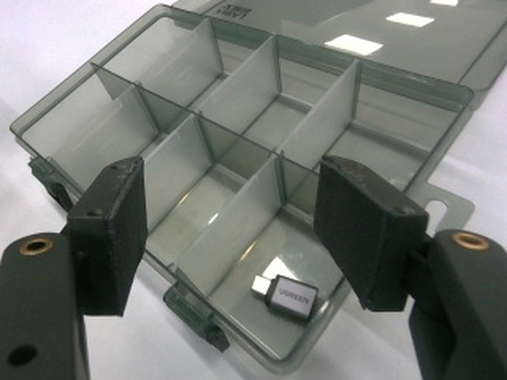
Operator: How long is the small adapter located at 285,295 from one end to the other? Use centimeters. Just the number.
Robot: 2.6
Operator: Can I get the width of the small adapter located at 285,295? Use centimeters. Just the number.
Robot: 1.4
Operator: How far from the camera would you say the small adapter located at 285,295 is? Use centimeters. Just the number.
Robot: 14.3
